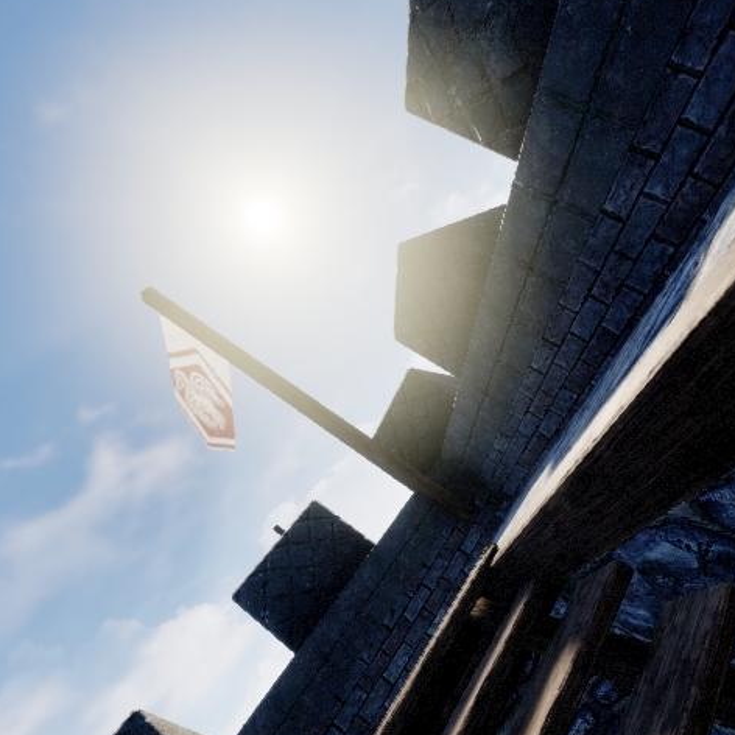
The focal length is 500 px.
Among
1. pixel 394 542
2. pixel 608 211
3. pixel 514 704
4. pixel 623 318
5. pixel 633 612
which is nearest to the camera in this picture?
pixel 633 612

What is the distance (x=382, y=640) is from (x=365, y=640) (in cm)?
17

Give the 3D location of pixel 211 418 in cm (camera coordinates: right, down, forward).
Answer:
(-253, 85, 852)

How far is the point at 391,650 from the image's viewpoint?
16.1ft

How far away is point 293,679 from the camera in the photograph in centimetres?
479

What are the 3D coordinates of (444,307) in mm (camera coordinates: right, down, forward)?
(713, -537, 4469)

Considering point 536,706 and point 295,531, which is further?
point 295,531

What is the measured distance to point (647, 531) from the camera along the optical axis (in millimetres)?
1741

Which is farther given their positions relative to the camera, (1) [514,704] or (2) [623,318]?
(1) [514,704]

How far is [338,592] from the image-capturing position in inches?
215

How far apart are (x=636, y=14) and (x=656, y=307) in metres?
1.20

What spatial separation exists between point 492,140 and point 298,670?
4.89 metres

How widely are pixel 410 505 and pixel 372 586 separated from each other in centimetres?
96

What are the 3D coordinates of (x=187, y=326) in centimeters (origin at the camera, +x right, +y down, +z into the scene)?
(-241, -55, 710)

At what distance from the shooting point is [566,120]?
240 centimetres

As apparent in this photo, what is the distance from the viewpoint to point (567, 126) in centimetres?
242

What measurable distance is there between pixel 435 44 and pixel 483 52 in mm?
320

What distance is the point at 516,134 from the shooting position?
2926mm

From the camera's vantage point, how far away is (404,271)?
14.8ft

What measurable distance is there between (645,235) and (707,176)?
0.42 m

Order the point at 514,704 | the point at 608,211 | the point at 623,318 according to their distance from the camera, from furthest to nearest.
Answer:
the point at 514,704, the point at 623,318, the point at 608,211

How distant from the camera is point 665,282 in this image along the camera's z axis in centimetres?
260

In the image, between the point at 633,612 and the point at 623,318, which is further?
the point at 623,318
